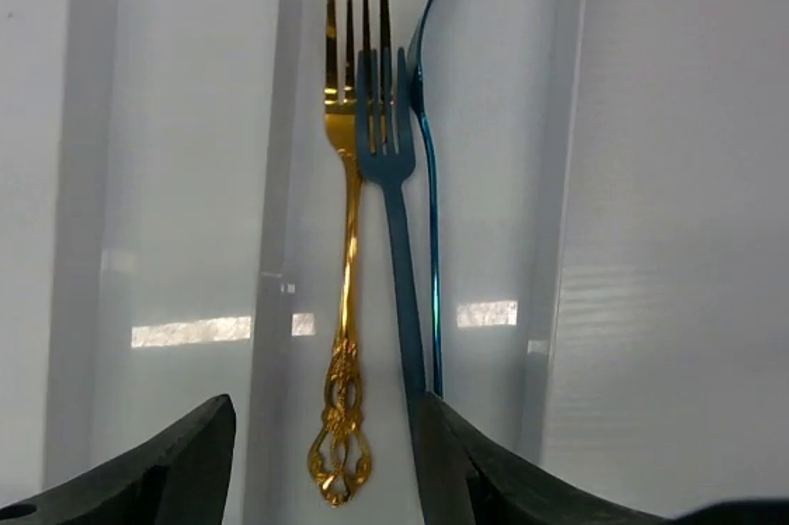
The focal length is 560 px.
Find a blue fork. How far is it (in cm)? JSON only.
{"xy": [388, 160], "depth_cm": 21.8}
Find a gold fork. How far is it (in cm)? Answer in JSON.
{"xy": [337, 480], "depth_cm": 22.6}
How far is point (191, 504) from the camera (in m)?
0.107
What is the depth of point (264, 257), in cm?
23.2
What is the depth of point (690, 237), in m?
0.210
